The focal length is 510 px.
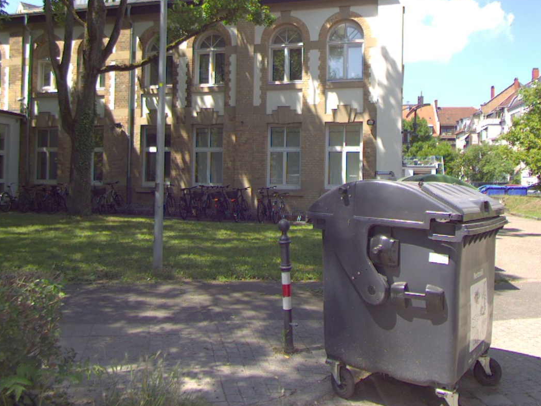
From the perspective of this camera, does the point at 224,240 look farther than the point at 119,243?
Yes

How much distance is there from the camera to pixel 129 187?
19370 millimetres

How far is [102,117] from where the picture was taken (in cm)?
1953

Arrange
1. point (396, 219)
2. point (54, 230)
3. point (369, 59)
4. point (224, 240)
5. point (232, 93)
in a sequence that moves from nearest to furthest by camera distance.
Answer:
point (396, 219) < point (224, 240) < point (54, 230) < point (369, 59) < point (232, 93)

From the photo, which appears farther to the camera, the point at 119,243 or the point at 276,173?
the point at 276,173

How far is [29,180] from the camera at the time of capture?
2044 cm

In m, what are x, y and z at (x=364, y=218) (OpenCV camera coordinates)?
(0.59, 0.09, 3.22)

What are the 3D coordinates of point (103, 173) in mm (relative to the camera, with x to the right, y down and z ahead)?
(-6565, -1127, 19608)

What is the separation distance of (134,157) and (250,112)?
4.88 metres

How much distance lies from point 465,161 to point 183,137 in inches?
2549

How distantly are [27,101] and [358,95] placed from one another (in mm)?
13385

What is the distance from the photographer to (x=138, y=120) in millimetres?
19133

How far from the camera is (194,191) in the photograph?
18739 millimetres

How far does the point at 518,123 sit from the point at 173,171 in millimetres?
23078

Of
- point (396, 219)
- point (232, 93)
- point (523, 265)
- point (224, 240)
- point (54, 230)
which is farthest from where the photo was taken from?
point (232, 93)

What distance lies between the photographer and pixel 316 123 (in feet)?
57.7

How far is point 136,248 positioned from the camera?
318 inches

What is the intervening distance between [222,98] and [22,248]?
1150 centimetres

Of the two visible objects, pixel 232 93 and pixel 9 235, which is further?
pixel 232 93

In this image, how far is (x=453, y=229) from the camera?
9.62ft

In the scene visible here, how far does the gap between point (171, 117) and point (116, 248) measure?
11.6 meters

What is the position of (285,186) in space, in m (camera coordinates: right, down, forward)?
(0.52, -0.58, 17.86)

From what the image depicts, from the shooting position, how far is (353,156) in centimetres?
1808
